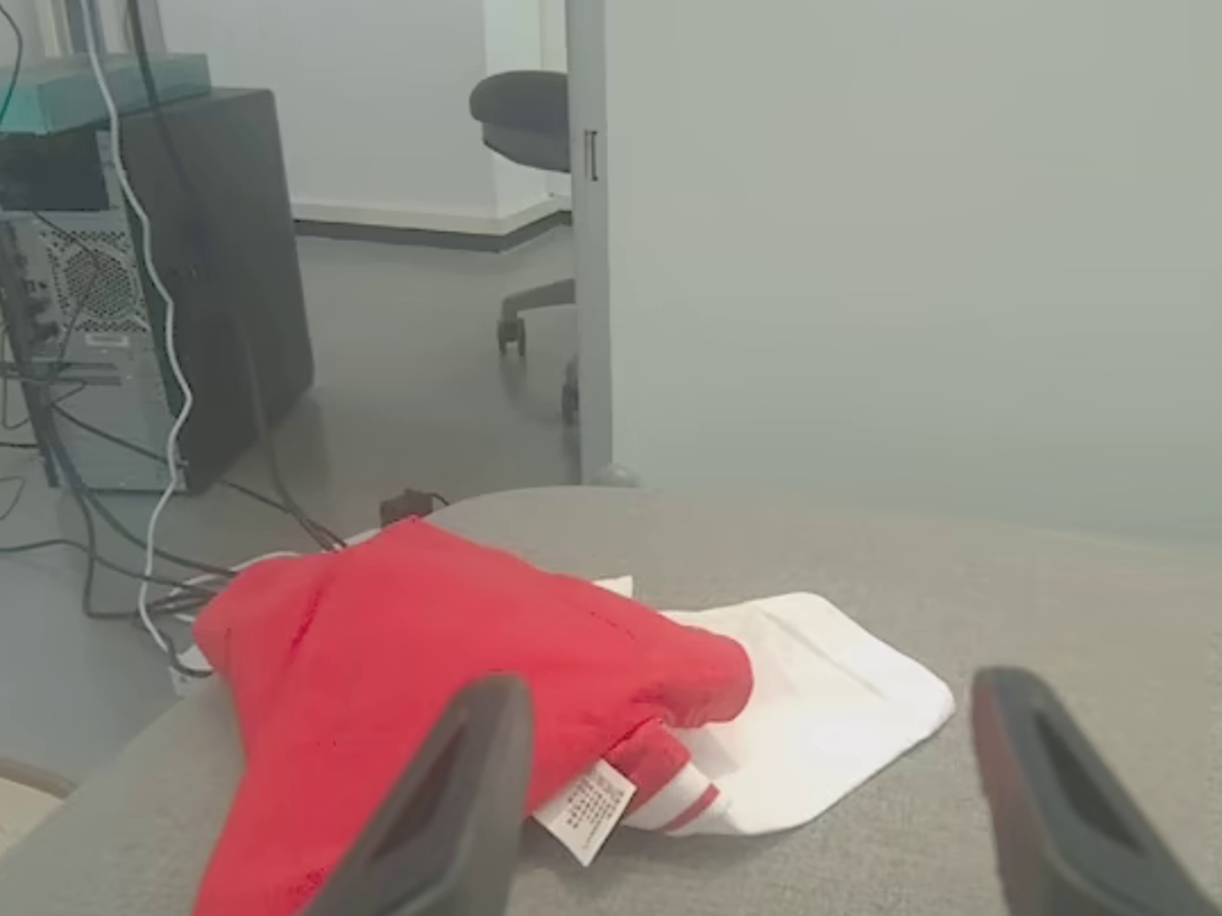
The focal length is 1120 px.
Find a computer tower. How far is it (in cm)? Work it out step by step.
Location: (200, 139)
Opposite edges: (117, 130), (185, 489)
Span in pixels = √((185 - 117)² + (489 - 130)²) = 365 px
Real span ≈ 44.5 cm
Distance = focal length × real span / span in pixels = 1120 × 44.5 / 365 = 136.5 cm
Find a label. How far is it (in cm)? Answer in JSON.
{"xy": [583, 808], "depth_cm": 31.4}
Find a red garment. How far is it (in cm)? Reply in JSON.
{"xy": [352, 633], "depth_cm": 35.5}
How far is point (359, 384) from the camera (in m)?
2.022
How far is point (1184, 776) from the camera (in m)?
0.360
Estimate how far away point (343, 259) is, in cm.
289.0
